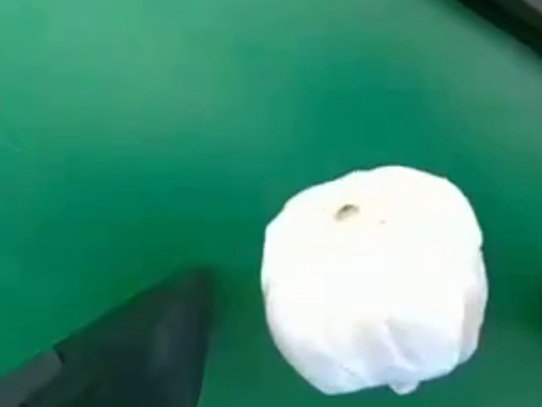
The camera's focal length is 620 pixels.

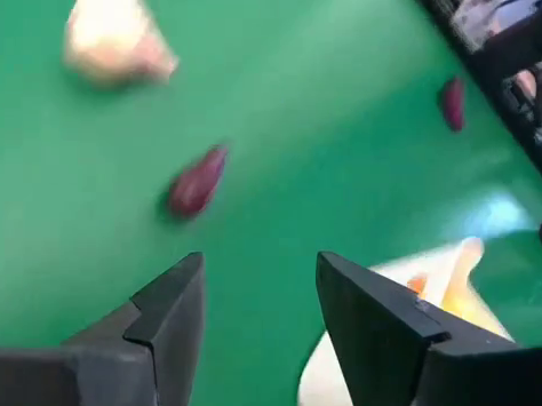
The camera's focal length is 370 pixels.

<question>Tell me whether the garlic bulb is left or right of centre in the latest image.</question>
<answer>left</answer>
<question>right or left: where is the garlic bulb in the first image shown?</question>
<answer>right</answer>
